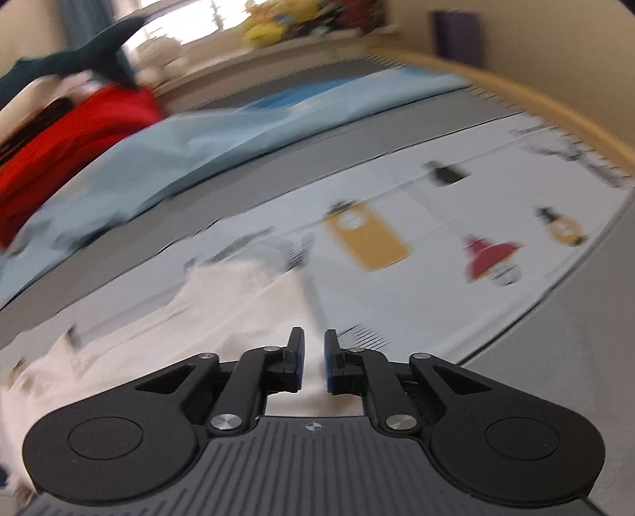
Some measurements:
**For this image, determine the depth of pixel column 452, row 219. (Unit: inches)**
The distance from the camera to pixel column 452, row 219 is 13 inches.

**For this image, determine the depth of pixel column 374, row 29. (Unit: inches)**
The distance from the camera to pixel column 374, row 29 is 36 inches.

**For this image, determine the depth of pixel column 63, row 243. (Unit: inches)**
The distance from the camera to pixel column 63, row 243 is 18 inches.

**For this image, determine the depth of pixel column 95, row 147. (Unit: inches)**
The distance from the camera to pixel column 95, row 147 is 18 inches.

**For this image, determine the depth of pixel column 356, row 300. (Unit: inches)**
The distance from the camera to pixel column 356, row 300 is 11 inches.

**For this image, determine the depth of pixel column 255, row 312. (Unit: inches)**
The distance from the camera to pixel column 255, row 312 is 11 inches.

